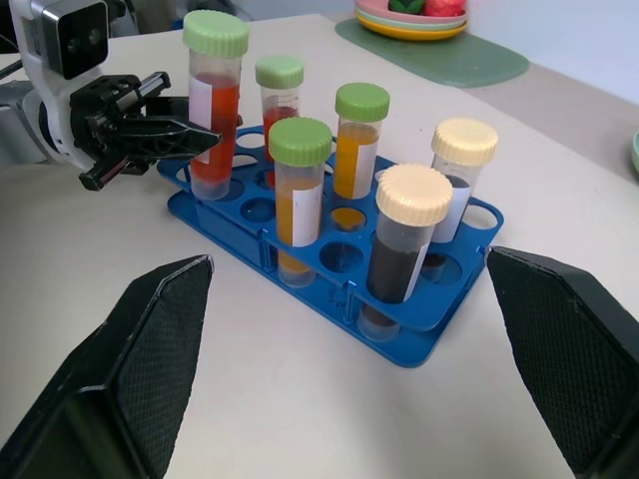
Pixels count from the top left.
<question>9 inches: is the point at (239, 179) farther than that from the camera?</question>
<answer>yes</answer>
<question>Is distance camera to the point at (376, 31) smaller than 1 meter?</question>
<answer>yes</answer>
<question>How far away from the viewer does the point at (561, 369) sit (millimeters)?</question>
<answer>Maybe 71 millimeters.</answer>
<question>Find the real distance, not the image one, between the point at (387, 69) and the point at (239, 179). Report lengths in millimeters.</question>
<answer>Roughly 388 millimeters in a straight line.</answer>
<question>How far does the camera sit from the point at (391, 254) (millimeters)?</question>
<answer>Roughly 198 millimeters.</answer>
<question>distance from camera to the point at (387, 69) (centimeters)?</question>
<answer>The depth is 57.9 centimeters.</answer>
